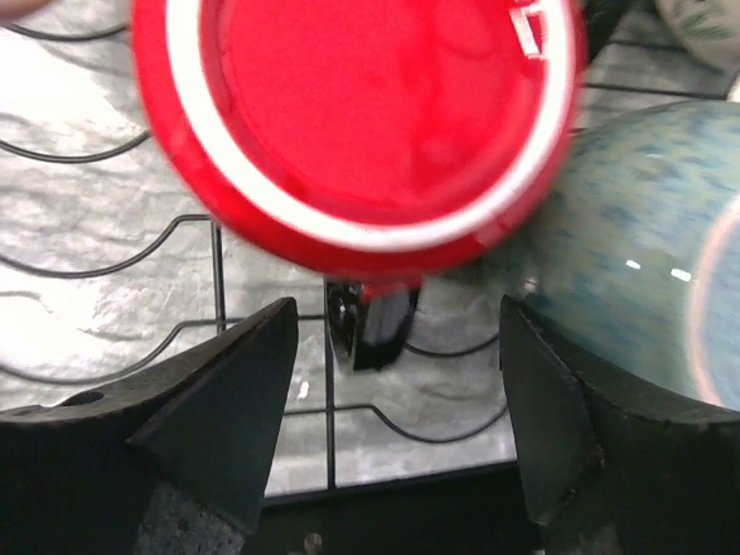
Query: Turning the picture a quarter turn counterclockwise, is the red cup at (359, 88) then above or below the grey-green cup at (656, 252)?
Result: Below.
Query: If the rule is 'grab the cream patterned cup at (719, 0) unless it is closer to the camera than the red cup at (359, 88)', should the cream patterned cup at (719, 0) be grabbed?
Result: Yes.
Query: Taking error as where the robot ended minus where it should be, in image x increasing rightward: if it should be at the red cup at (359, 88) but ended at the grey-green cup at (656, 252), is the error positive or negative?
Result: Positive.
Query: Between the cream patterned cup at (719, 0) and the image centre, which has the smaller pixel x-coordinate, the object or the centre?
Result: The centre.
